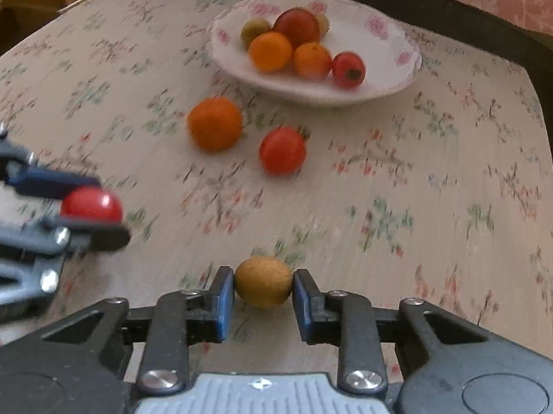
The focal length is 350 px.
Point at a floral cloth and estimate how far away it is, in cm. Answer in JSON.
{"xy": [425, 190], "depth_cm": 21.1}
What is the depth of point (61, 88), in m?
0.275
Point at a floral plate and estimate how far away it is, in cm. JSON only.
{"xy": [362, 30], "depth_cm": 30.4}
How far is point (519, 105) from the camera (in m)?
0.268
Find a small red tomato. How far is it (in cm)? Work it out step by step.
Position in the image: (282, 152)
Edge pixels: (282, 126), (282, 175)
Size in the image = 175 - 126 = 49 px
Actual size ≈ 3.0 cm
Distance = focal length × actual size / size in the image = 350 × 3.0 / 49 = 21.4 cm
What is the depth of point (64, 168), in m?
0.220
